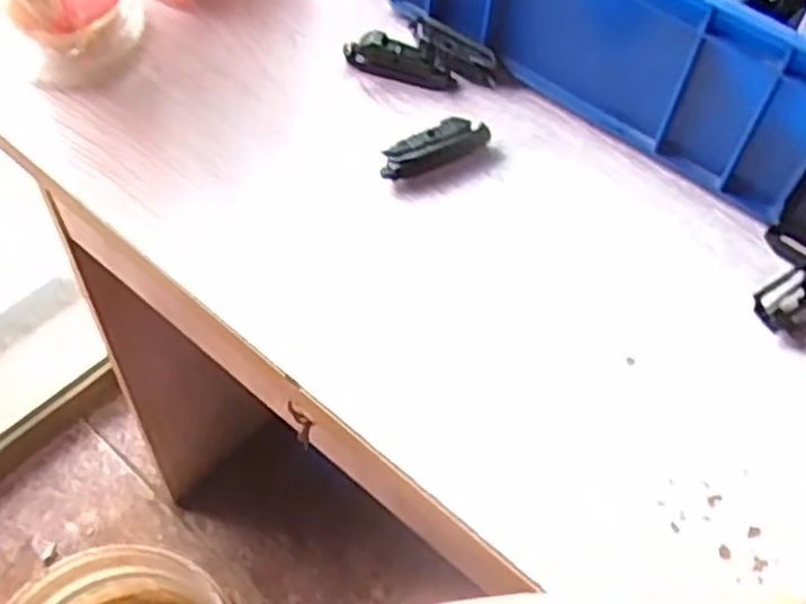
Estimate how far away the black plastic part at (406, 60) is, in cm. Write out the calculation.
Endpoints: (343, 47), (457, 82)
Physical size ≈ 8.3 cm
Size in pixels = sqrt((457 - 343)^2 + (82 - 47)^2) = 119 px
Focal length ≈ 850 px
Distance from the camera = focal length * physical size / size in pixels = 850 * 8.3 / 119 = 59.3 cm
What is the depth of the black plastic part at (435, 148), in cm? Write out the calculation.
Endpoints: (380, 174), (485, 124)
Physical size ≈ 7.5 cm
Size in pixels = sqrt((485 - 380)^2 + (174 - 124)^2) = 116 px
Distance from the camera = focal length * physical size / size in pixels = 850 * 7.5 / 116 = 55.0 cm
